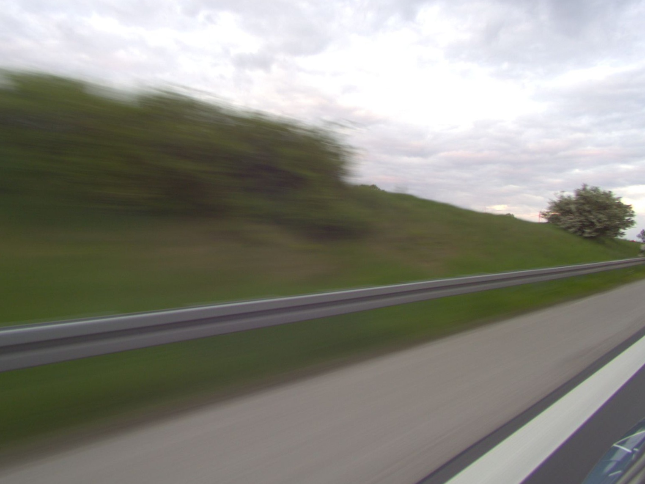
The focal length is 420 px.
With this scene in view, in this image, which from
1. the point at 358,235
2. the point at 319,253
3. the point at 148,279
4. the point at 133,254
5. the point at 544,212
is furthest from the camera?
the point at 544,212

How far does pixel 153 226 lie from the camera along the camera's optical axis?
30.8ft

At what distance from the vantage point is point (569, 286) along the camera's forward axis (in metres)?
12.3

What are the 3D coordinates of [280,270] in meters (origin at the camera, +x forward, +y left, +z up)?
(9.94, 1.01, -0.65)

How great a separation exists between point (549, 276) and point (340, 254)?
17.6 feet

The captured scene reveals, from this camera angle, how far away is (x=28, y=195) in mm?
7726

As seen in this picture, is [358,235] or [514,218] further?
[514,218]

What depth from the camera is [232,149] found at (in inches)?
459

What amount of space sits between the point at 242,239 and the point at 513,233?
18215 millimetres

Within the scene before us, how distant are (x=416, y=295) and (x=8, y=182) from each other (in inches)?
300

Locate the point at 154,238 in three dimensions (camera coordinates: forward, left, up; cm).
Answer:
(894, 368, 7)

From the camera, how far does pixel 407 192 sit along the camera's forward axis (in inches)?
986

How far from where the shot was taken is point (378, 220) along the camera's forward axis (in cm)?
1648

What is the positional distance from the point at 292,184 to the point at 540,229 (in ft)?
71.2

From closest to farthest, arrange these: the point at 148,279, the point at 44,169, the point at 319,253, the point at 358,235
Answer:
the point at 148,279 → the point at 44,169 → the point at 319,253 → the point at 358,235

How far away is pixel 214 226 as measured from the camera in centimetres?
1052

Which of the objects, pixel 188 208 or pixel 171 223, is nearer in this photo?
pixel 171 223

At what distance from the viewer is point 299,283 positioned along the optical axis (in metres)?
8.61

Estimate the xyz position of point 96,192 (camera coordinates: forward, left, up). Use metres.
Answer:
(9.02, 5.06, 1.06)

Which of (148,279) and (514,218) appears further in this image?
(514,218)

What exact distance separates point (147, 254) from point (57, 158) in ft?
9.69

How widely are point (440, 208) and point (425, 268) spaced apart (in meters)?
11.5

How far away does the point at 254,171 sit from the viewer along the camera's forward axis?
13.0m
